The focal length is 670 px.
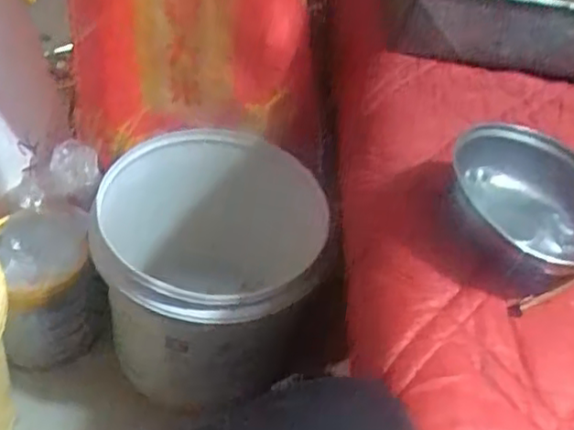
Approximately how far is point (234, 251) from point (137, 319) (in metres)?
0.178

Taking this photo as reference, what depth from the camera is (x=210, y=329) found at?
0.700 m

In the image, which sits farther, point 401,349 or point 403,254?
point 403,254

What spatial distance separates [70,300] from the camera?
0.777m

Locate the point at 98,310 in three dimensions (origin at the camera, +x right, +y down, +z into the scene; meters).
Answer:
(-0.218, 0.111, 0.775)

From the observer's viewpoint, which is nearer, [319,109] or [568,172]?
[568,172]

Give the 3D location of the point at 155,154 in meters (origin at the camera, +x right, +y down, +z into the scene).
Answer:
(-0.166, -0.077, 0.843)

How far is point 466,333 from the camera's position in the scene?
0.458m

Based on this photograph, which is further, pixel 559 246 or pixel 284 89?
pixel 284 89

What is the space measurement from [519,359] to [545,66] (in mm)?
389

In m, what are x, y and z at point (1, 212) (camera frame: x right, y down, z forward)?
(-0.390, -0.003, 0.911)

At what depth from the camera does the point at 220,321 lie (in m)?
0.693

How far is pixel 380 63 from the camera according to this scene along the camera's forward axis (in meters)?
0.703

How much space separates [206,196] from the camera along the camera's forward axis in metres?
0.873

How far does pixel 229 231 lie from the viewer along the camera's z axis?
0.874m

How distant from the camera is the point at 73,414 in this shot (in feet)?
2.945

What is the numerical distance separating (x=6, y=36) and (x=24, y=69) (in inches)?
2.41

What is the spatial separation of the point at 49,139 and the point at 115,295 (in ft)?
1.852

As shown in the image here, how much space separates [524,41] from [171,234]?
0.465 meters

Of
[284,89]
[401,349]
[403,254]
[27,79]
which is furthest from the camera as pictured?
[27,79]

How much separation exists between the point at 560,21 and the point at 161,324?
19.78 inches

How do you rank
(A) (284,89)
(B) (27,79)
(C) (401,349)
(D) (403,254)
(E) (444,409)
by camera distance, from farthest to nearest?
(B) (27,79) → (A) (284,89) → (D) (403,254) → (C) (401,349) → (E) (444,409)

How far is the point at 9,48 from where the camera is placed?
1127 mm
